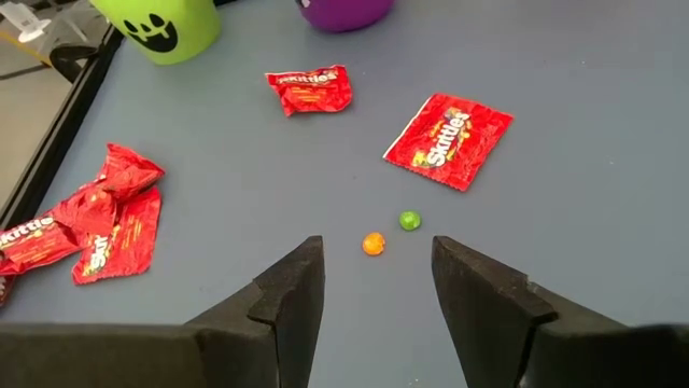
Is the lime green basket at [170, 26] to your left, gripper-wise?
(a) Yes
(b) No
a
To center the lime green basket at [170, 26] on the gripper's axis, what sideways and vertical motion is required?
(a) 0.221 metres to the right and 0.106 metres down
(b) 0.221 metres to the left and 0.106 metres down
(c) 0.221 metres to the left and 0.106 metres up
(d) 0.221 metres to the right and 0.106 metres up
c
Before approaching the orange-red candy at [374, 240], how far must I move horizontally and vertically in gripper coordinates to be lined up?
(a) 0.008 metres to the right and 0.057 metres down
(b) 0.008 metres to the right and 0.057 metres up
a
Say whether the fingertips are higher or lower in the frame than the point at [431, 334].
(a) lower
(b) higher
b
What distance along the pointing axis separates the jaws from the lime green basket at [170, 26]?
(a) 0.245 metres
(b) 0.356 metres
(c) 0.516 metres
b
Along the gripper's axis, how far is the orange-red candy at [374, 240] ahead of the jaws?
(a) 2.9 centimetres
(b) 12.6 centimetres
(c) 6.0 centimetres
b
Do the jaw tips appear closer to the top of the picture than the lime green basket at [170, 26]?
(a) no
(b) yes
a
